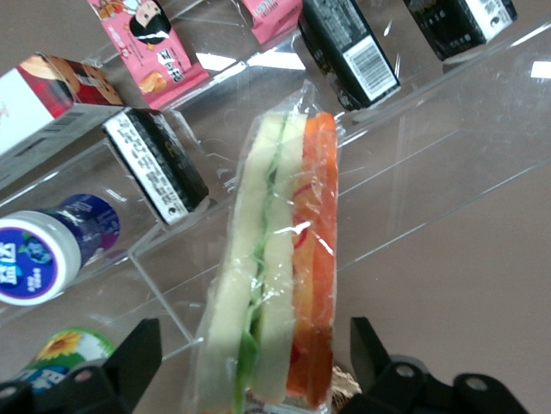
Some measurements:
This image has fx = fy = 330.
Which is at a greater distance from the camera, the sandwich seen at column 275, row 285 or the surface at column 416, row 43? Tell me briefly.
Answer: The surface at column 416, row 43 is farther.
how far away is the surface at column 23, row 180 from the sandwich seen at column 275, row 285
In cm, please. Tell me briefly.
Answer: My estimate is 31.5 centimeters.
Need depth of the surface at column 86, row 77 from the camera. In cm, please. Tell me briefly.
Answer: 26.4 centimeters.
The surface at column 180, row 77 — depth? In cm, please. Tell me briefly.
Answer: Roughly 27.3 centimeters.
what is distance of the surface at column 478, row 306 to the camera
In cm, please. Tell me briefly.
Answer: 38.0 centimeters from the camera.
How far is the surface at column 15, row 64 away from the surface at column 253, row 86? In cm, please. Tell me briefly.
Answer: Roughly 23.4 centimeters in a straight line.
What's the depth of the surface at column 15, row 64 in this frame? In cm, please. Tell me briefly.
Answer: About 32.3 centimeters from the camera.
